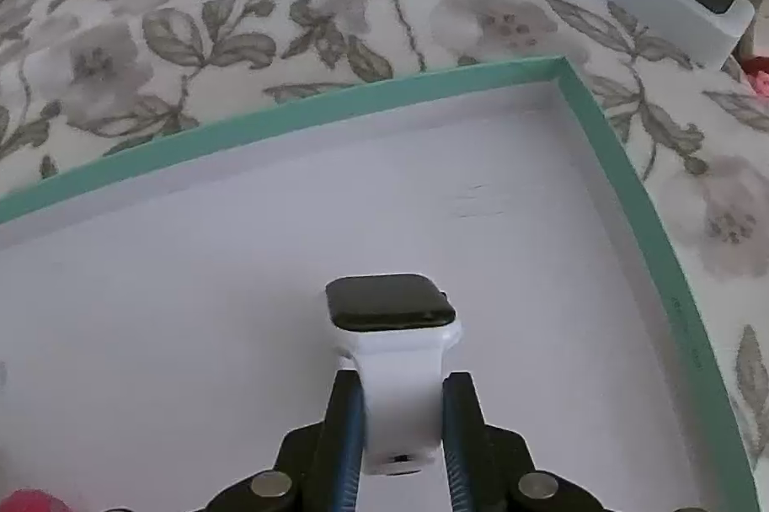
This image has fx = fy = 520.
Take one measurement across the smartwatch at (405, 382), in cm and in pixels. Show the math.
Actual span ≈ 5.0 cm
Edges: (386, 274), (421, 468)
Span in pixels = √((421 - 386)² + (468 - 274)²) = 197 px
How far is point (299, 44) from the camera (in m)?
0.230
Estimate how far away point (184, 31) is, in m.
0.230
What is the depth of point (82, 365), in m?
0.168
